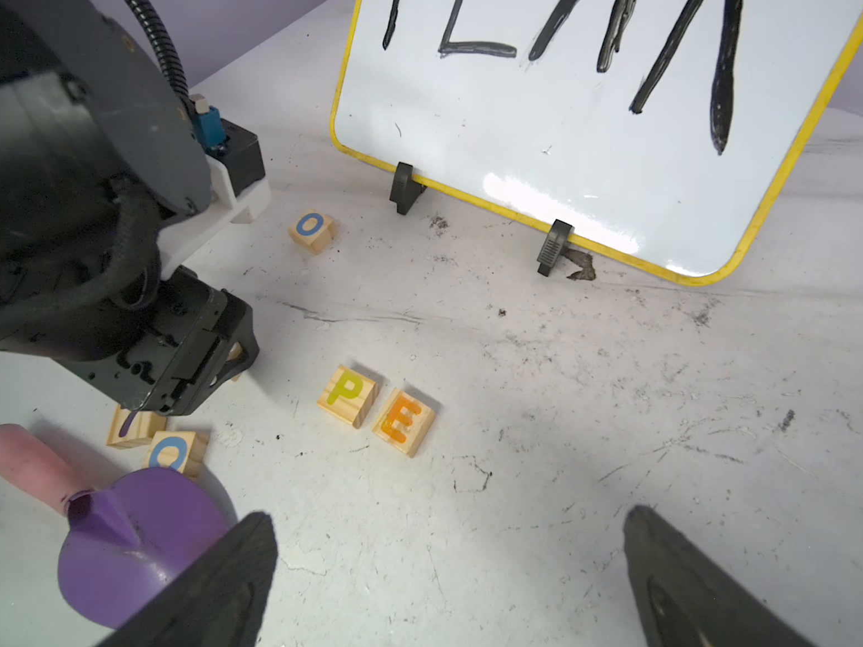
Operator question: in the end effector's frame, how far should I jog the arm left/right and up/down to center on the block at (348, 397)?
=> left 2.5 inches; down 2.6 inches
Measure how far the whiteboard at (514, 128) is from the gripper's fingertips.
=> 10.5 inches
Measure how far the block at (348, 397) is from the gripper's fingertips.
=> 6.5 inches
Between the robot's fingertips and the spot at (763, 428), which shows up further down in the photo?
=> the robot's fingertips
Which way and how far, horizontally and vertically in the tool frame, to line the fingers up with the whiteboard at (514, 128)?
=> right 2.0 inches; up 3.2 inches
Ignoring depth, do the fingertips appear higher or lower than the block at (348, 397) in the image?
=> lower
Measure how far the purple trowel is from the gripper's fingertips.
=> 8.6 inches
